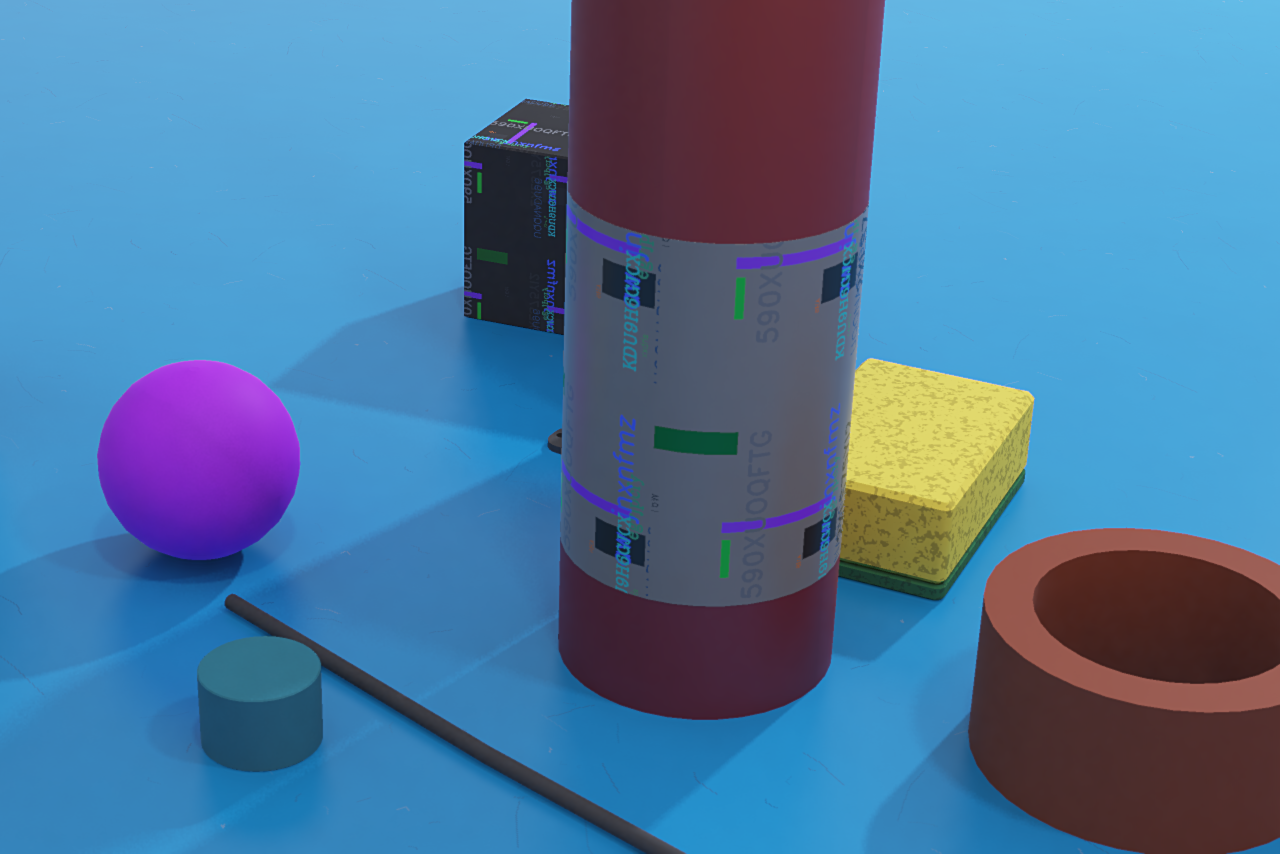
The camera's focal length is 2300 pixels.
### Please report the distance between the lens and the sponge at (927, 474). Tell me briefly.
77.1 centimetres, roughly.

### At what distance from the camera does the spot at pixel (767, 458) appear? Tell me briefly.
The camera is 66.4 centimetres from the spot at pixel (767, 458).

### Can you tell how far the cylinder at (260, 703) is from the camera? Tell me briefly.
I'd estimate 65.7 centimetres.

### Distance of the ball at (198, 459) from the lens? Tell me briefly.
It's 73.7 centimetres away.

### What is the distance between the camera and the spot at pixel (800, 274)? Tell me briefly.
That's 64.2 centimetres.

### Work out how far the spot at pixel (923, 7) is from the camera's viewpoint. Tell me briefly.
About 142.4 centimetres from the camera.

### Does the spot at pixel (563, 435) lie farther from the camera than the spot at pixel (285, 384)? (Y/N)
N

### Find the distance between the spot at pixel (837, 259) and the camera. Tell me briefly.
Depth: 65.0 centimetres.

